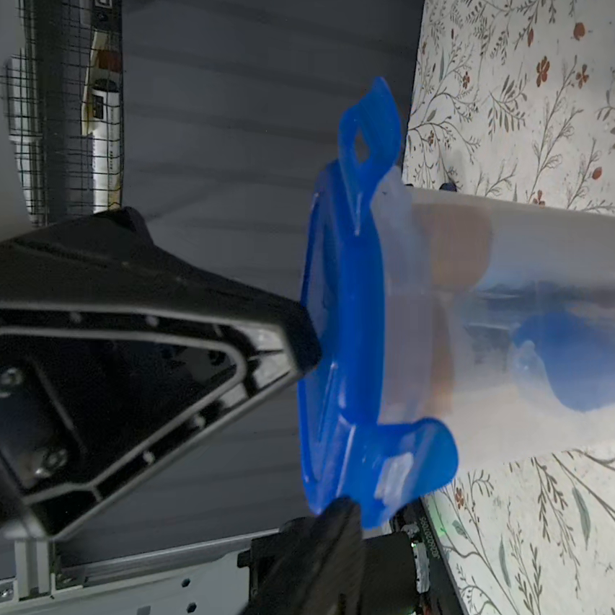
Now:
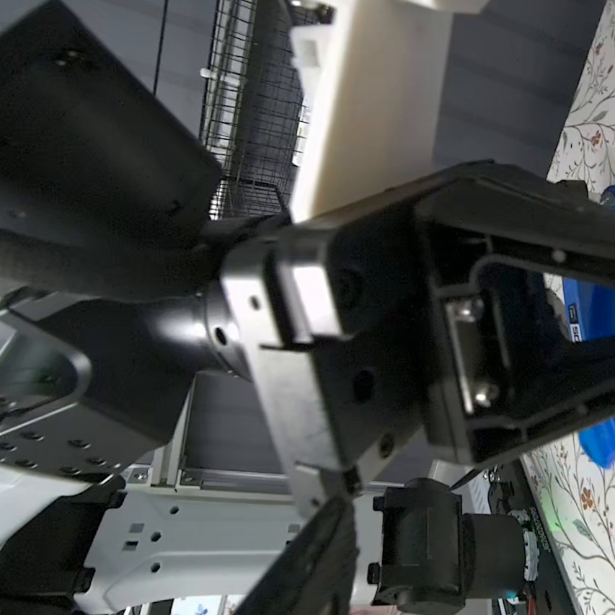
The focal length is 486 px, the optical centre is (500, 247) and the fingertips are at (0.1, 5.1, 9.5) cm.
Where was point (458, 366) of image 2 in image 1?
out of view
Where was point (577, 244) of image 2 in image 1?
[90, 304]
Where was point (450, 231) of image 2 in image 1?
out of view
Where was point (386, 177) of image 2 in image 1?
out of view
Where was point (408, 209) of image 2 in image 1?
out of view
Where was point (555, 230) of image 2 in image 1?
[65, 294]
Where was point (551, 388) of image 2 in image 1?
[127, 440]
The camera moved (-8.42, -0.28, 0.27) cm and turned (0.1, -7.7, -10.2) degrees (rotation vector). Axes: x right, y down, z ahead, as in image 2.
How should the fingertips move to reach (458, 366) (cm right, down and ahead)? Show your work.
Same point in image 1: out of view, so can't triangulate
Estimated depth ≈ 11.4 cm
Right of the camera ≈ -1.0 cm
Down from the camera ≈ 2.6 cm
From the fingertips = (right, down, depth) − fingertips = (-1.0, 2.6, 11.4) − (0.1, 5.1, 9.5) = (-1.1, -2.5, 1.9) cm
Between the fingers? no
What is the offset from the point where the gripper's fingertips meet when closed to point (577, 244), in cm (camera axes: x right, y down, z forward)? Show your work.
Same point in image 1: (90, 304)
Lens distortion: small
Without the rotation = (90, 304) rotated by (-0.1, 7.7, 10.2) degrees = (188, 238)
Shift in x = 188 − 577 = -389 px
Pixels from centre = 188 − 500 = -312 px
Depth = (focal length × move right − pixels from centre × move ahead) ÷ shift = (486 × (-8.42) − (-312) × 0.27) ÷ (-389) = (-4092.12 − (-84.24)) ÷ (-389) = -4007.88 ÷ (-389) = 10.3 cm
Right of the camera = (x − centre x) × depth ÷ focal length = (577 − 500) × 10.3 ÷ 486 = 1.6 cm
Down from the camera = (y − centre y) × depth ÷ focal length = (244 − 247) × 10.3 ÷ 486 = -0.1 cm
From the fingertips = (right, down, depth) − fingertips = (1.6, -0.1, 10.3) − (0.1, 5.1, 9.5) = (1.5, -5.2, 0.8) cm
Between the fingers? no
